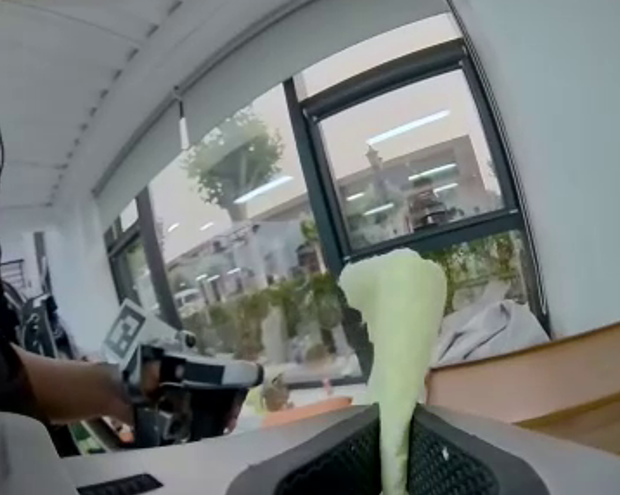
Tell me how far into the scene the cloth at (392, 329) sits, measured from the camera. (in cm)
Roughly 8.8 cm.

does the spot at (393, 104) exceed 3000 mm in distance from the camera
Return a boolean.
False

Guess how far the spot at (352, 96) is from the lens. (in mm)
Roughly 1237 mm from the viewpoint.

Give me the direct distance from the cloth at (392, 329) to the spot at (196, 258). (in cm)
My estimate is 218.5 cm.

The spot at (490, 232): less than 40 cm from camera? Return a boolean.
False

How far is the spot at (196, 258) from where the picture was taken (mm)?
2074 mm or so.

